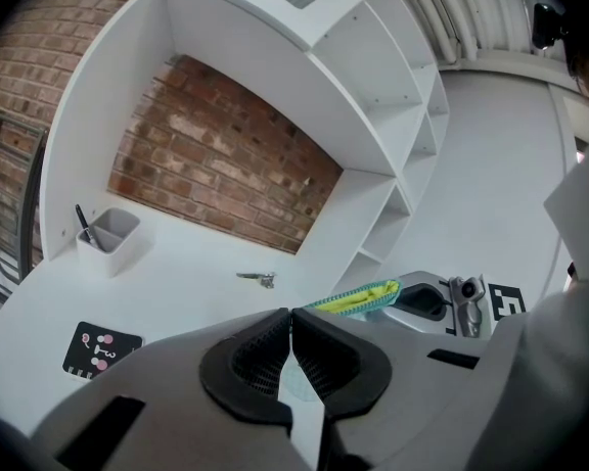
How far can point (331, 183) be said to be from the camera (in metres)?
0.706

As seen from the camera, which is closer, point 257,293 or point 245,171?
point 257,293

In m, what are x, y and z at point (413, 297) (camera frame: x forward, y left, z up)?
(0.153, -0.142, -0.074)

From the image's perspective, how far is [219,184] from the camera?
1.536 ft

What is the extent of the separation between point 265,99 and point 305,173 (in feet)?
1.041

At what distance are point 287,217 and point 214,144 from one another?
399 millimetres

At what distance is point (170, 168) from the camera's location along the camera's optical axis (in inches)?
14.42

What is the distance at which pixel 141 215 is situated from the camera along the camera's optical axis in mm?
311

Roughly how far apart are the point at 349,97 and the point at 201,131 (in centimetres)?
41.2

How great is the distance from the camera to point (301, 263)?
0.617 meters

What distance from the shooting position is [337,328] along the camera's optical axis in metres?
0.077

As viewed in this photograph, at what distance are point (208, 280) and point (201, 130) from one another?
440 mm

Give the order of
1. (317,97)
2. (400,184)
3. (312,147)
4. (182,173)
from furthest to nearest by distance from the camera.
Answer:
(312,147), (400,184), (182,173), (317,97)

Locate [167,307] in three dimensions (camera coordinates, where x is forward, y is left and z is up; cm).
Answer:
(22.0, 23.3, -13.5)

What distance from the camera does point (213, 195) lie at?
47.3 cm

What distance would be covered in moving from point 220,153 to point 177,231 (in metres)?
0.276

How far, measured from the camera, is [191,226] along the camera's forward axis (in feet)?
1.322

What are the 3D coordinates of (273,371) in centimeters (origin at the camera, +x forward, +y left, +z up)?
(7.8, 1.2, -8.5)

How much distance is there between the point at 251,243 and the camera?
52.7cm

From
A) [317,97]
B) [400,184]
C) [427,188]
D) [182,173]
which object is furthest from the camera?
[427,188]

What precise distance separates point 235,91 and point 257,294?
2.063ft

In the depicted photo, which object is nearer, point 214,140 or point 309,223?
point 214,140

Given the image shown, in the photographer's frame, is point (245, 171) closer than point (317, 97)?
No
